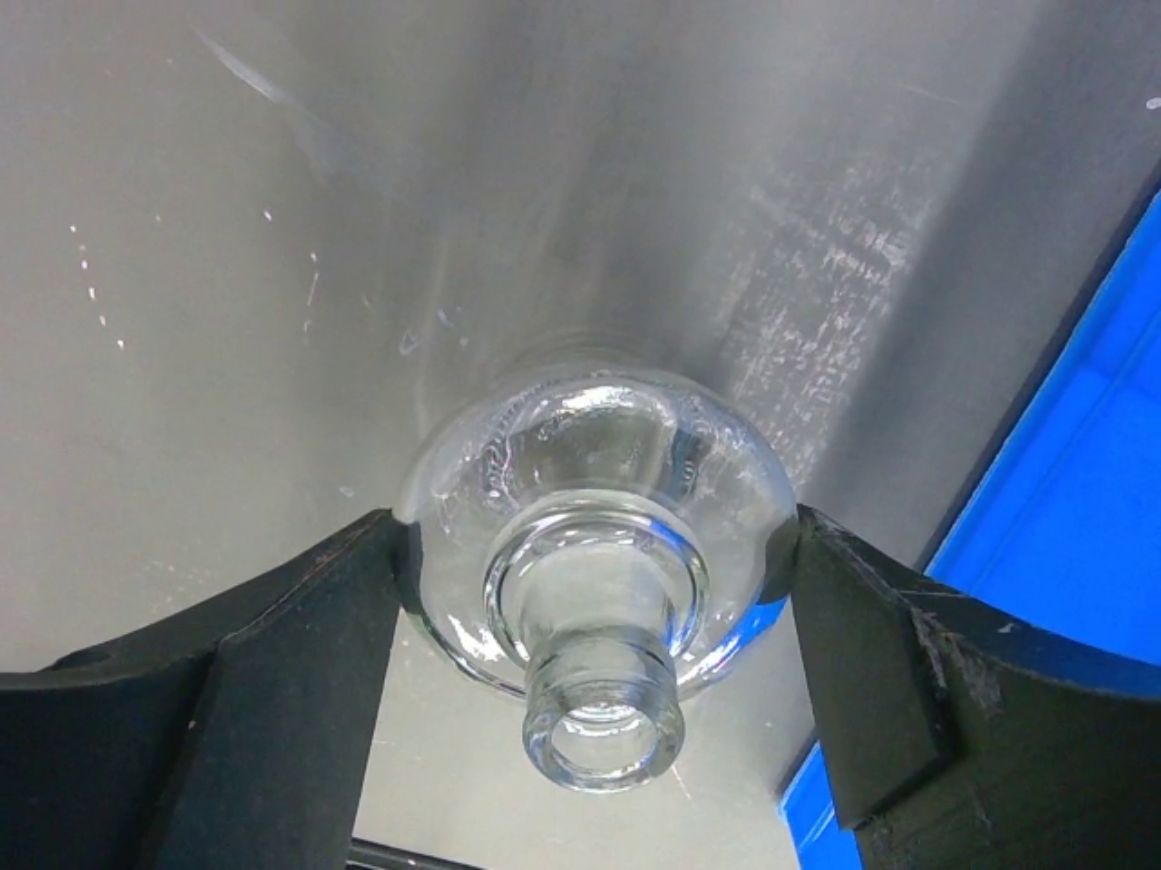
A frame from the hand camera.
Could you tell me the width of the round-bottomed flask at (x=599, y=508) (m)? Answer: roughly 0.070 meters
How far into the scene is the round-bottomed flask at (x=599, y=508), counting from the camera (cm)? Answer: Looks like 11.8 centimeters.
